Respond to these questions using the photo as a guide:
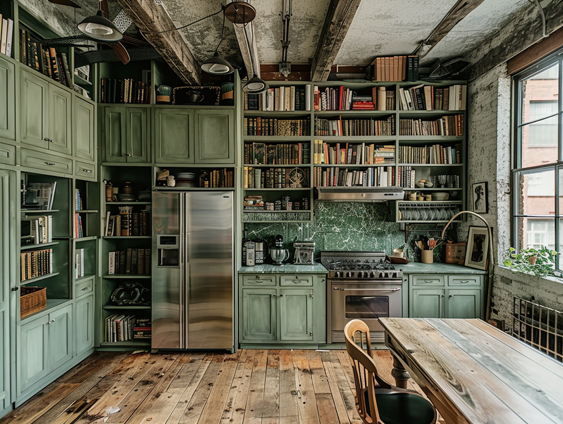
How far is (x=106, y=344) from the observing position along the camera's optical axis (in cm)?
377

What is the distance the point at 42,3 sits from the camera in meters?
3.05

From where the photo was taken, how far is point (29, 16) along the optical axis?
114 inches

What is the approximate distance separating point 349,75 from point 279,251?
249 cm

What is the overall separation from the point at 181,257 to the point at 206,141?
4.48 feet

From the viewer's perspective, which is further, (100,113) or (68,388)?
(100,113)

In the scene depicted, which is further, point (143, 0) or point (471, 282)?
point (471, 282)

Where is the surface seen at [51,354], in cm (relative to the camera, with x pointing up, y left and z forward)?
(-131, 213, 301)

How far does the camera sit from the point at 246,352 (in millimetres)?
3793

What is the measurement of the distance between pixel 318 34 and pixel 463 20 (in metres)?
1.46

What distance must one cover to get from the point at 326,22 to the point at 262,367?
344cm

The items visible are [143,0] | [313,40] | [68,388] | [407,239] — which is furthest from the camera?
[407,239]

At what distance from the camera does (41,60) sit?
296 cm

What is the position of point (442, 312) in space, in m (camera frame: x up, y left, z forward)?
(-1.19, -1.90, 3.85)

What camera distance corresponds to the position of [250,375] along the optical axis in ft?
10.6

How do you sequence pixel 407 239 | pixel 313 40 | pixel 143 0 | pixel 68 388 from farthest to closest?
pixel 407 239 > pixel 313 40 > pixel 68 388 > pixel 143 0

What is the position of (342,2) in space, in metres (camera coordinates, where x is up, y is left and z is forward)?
(1.59, -0.46, 2.48)

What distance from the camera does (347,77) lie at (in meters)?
4.33

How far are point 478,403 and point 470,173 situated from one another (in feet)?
11.4

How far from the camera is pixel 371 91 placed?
14.0 feet

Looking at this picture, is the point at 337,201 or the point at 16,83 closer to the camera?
the point at 16,83

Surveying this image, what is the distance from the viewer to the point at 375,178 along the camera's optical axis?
4.21 meters

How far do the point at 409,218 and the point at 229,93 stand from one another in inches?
108
